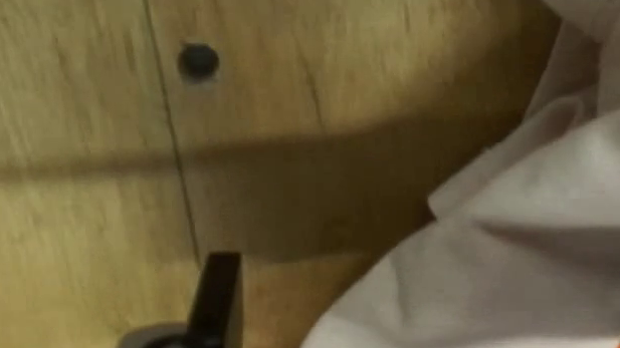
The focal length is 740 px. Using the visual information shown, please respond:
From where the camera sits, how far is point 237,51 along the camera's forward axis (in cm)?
16.8

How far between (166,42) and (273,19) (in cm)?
2.5

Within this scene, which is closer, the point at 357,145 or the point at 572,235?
the point at 572,235

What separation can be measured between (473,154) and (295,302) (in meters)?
0.060

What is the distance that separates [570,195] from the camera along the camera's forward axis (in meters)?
0.145

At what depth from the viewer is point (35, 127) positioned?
16.9cm

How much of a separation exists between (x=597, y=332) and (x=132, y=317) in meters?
0.115

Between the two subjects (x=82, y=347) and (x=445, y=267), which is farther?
(x=82, y=347)

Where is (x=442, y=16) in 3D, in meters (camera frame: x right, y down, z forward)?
(0.031, -0.036, 0.170)

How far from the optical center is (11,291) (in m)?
0.184

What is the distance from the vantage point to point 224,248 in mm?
187

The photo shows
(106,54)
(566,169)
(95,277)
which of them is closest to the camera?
(566,169)

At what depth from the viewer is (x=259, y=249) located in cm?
18.8

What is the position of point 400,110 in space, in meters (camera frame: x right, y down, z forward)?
(0.022, -0.015, 0.178)

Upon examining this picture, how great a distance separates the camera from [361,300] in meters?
0.177

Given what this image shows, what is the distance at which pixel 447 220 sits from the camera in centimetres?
16.6

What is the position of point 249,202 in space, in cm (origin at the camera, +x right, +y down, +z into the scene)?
(-1.5, 0.7, 18.3)

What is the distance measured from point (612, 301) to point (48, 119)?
135 millimetres

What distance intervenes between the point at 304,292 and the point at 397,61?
2.58 inches

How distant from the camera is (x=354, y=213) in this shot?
0.187m

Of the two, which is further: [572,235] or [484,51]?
[484,51]

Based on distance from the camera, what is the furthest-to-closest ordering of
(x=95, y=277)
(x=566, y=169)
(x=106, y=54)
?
(x=95, y=277), (x=106, y=54), (x=566, y=169)
